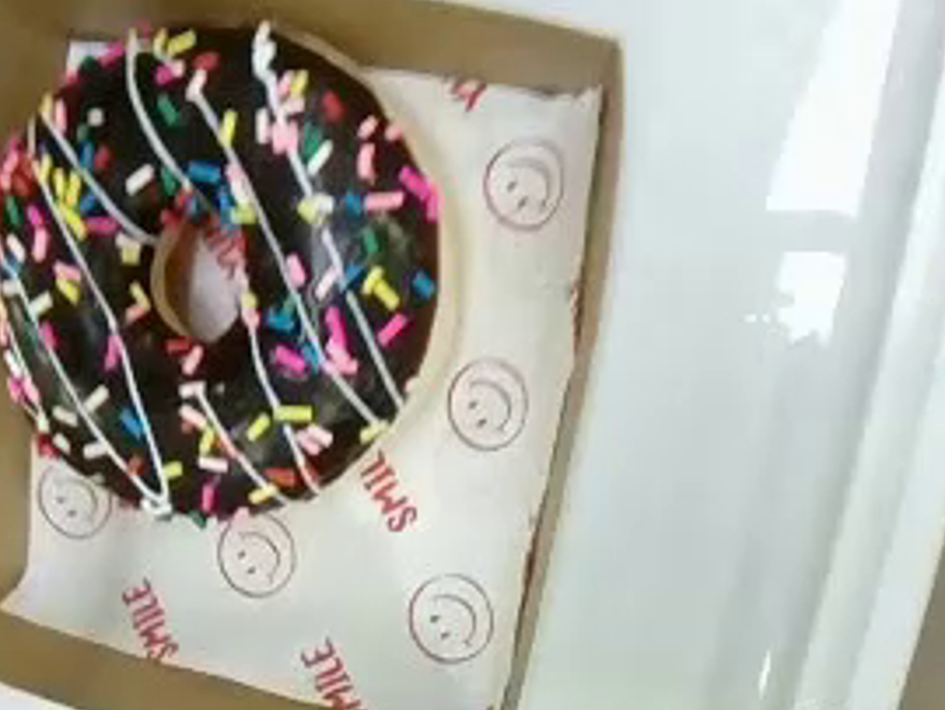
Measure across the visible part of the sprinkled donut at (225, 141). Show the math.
Real span ≈ 8.9 cm
Edge pixels: (210, 29), (210, 519)
Span in the image = 519 - 29 = 490 px
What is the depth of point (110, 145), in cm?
21.3
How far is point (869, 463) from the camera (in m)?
0.23
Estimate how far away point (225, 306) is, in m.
0.24
